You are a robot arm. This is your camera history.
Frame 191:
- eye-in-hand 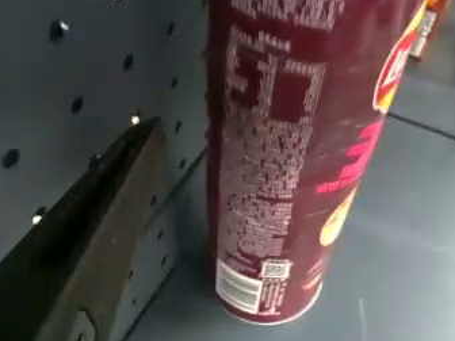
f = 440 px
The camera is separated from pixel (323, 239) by 17.9 cm.
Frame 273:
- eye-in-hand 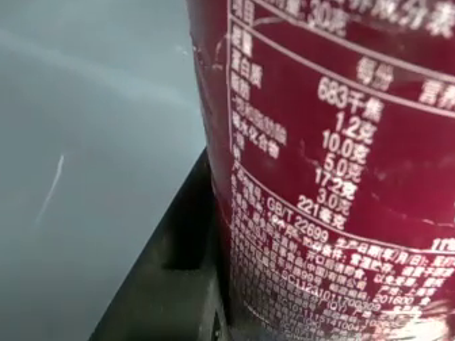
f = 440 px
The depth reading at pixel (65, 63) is 25.4 cm.
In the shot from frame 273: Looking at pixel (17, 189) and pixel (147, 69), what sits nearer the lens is pixel (17, 189).
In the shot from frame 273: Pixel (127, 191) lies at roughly 21.2 cm from the camera.
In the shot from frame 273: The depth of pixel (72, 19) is 27.4 cm.
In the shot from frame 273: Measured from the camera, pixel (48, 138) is 22.4 cm away.
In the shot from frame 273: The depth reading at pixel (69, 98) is 24.0 cm.
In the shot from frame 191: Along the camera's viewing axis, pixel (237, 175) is 15.5 cm out.
